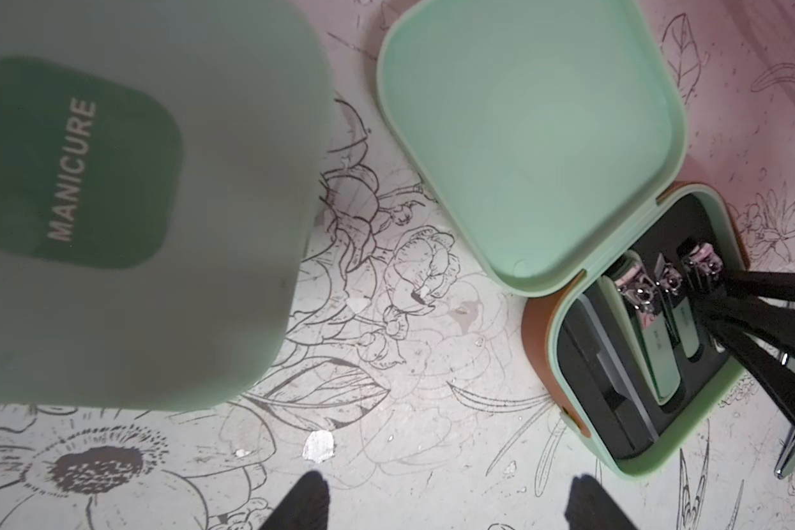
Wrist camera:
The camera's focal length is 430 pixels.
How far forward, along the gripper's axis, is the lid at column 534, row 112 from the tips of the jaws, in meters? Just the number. 0.111
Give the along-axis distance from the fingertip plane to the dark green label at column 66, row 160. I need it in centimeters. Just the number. 3.3
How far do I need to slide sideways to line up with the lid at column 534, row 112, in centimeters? 3.2 right
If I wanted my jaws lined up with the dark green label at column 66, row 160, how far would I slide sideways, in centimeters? 8.6 left
